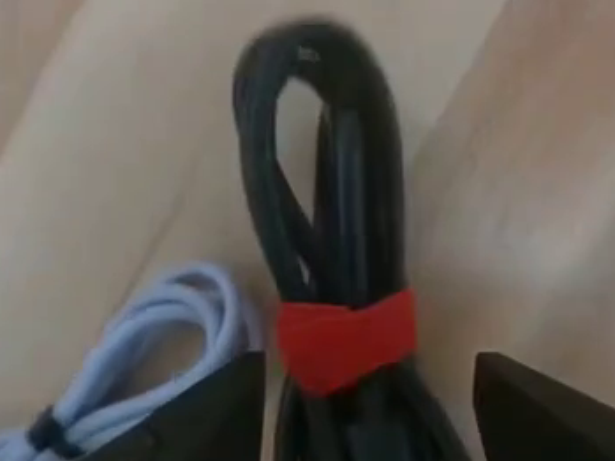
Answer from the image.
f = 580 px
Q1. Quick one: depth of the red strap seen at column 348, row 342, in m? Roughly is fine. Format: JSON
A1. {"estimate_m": 0.12}

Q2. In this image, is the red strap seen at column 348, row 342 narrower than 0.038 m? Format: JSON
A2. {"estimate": true}

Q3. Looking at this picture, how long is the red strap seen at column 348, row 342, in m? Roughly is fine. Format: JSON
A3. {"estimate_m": 0.03}

